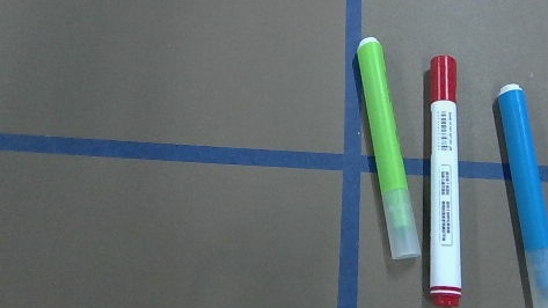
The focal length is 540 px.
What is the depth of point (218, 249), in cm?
28.1
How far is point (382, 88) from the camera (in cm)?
31.4
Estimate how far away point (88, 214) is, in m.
0.283
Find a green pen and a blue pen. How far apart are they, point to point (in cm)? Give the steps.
Green pen: pixel (391, 167), depth ~ 29.4 cm
Blue pen: pixel (547, 298), depth ~ 27.1 cm
Difference in the image plane ~ 10.0 cm
Depth difference = 29.4 - 27.1 = 2.3 cm
Straight-line distance = sqrt(difference in the image plane**2 + depth difference**2) = sqrt(10.0**2 + 2.3**2) = 10.3 cm
